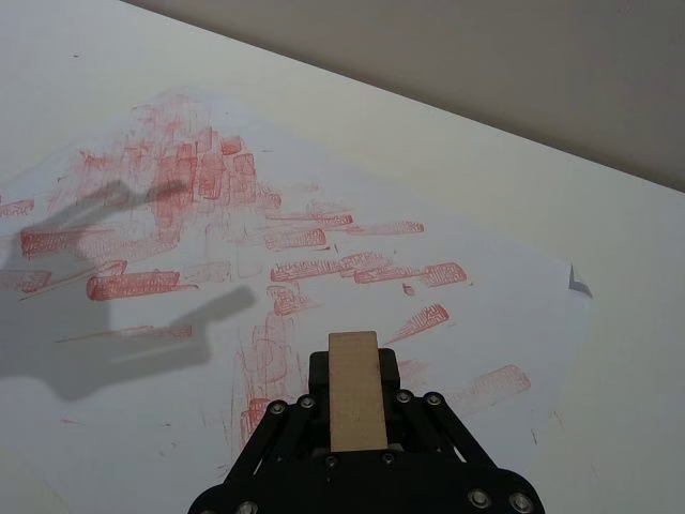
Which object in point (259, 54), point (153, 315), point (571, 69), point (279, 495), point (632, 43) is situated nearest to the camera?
point (279, 495)

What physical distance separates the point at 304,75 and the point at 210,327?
0.668 ft

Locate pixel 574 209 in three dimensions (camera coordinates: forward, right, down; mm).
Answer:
(245, 134, -28)

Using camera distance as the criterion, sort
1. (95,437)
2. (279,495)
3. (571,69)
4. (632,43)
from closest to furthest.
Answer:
(279,495) < (95,437) < (632,43) < (571,69)

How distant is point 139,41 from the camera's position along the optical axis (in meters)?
0.32

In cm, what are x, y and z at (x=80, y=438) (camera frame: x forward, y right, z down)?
(15.8, -10.0, 6.9)

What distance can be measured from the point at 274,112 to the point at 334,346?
0.18 metres

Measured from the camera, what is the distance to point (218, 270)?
0.672ft

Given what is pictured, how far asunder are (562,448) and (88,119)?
0.31 meters

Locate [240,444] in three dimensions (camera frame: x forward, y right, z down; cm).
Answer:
(16.0, -4.0, 7.2)

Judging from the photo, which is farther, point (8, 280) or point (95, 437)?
point (8, 280)

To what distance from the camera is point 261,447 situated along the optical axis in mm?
124

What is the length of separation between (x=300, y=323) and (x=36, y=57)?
0.921 feet

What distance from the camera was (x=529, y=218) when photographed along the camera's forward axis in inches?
9.35

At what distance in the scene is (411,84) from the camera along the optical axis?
316 mm

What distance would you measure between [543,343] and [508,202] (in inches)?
3.43

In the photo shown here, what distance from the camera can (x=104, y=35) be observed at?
0.32 metres

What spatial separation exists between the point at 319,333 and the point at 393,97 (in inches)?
7.52

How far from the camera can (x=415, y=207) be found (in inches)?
9.33

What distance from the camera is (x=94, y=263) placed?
0.20 m

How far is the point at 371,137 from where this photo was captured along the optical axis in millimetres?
271

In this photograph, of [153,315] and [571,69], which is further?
[571,69]

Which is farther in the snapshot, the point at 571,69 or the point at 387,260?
the point at 571,69
